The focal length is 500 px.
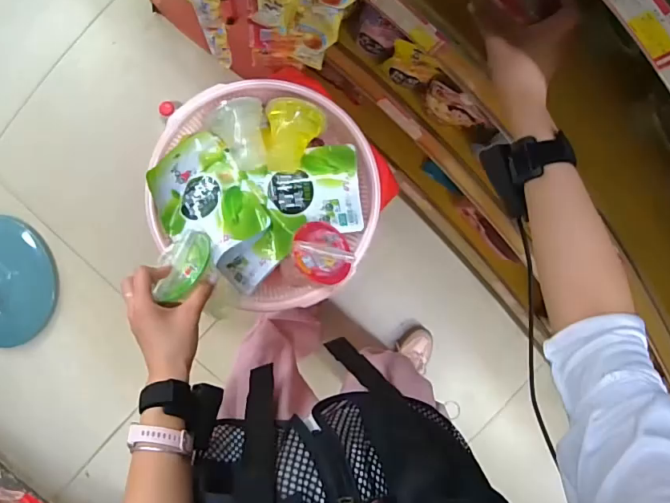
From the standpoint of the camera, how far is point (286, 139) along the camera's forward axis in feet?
2.182

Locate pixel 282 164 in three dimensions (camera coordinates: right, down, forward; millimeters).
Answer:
(-70, -120, 672)

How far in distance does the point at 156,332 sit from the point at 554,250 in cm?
37.3

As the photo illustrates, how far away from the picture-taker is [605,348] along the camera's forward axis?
0.298 metres

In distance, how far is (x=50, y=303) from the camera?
115.1 cm

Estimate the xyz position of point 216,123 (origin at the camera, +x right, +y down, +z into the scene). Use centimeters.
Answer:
(-16.5, -18.6, 68.0)

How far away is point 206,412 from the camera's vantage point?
46.9 centimetres

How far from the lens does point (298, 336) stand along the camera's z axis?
1109 millimetres

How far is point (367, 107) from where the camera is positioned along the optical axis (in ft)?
3.533

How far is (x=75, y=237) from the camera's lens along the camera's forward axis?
1133mm

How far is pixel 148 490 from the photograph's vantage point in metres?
0.365

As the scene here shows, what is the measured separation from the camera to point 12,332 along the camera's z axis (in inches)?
44.45

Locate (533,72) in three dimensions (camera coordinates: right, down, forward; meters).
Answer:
(0.182, -0.162, 0.397)
